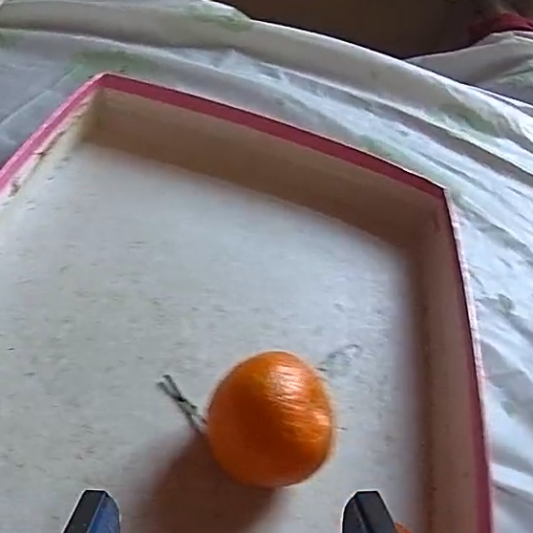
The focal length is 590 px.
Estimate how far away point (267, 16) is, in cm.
117.4
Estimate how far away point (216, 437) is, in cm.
16.7
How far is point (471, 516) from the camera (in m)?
0.169
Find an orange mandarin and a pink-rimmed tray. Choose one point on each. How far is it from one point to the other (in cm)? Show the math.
Orange mandarin: at (269, 417), depth ≈ 15.8 cm
Pink-rimmed tray: at (463, 351), depth ≈ 21.3 cm
Gap across the image ≈ 8.1 cm
Depth gap = 21.3 - 15.8 = 5.5 cm
Total distance = sqrt(gap across the image^2 + depth gap^2) = sqrt(8.1^2 + 5.5^2) = 9.8 cm
